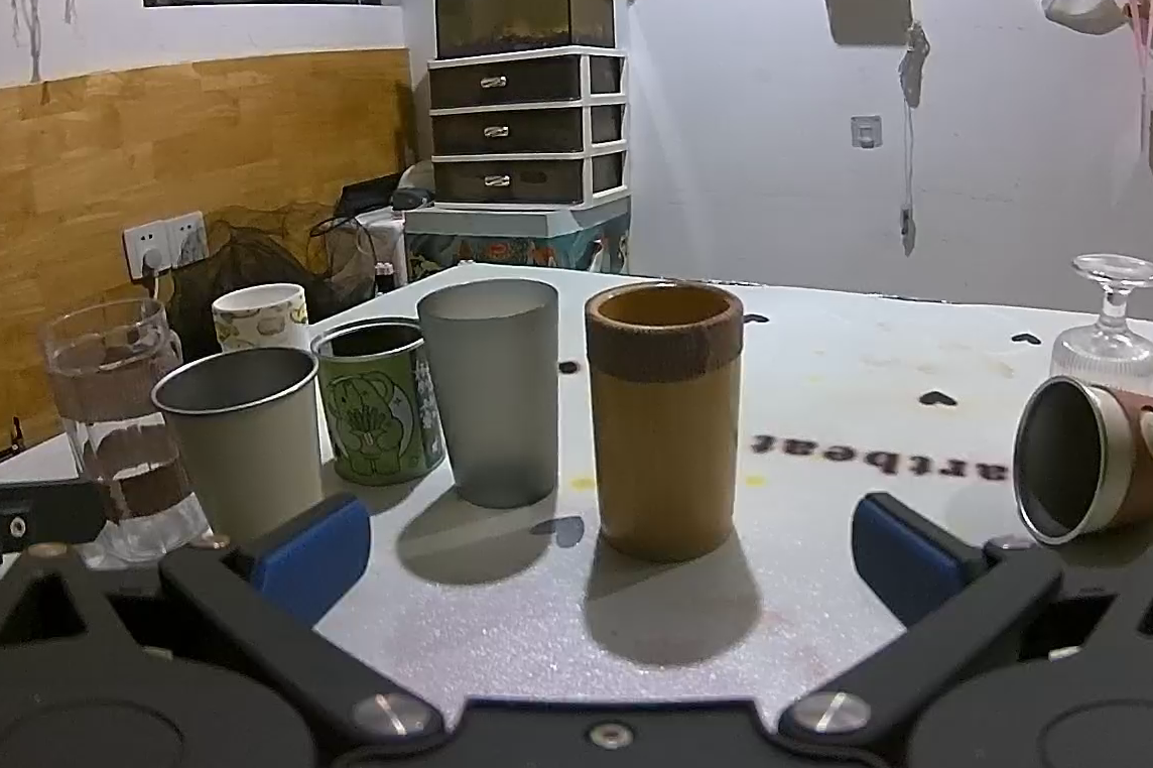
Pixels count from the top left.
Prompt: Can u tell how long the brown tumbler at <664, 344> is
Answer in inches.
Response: Approx. 5.2 inches

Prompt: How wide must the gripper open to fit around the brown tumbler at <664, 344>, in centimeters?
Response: Approx. 6.5 centimeters

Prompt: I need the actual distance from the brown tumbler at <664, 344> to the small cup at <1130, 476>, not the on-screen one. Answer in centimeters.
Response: Approx. 22.6 centimeters

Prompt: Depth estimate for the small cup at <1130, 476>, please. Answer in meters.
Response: Approx. 0.282 meters

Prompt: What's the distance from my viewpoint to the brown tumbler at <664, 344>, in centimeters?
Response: Approx. 30.6 centimeters

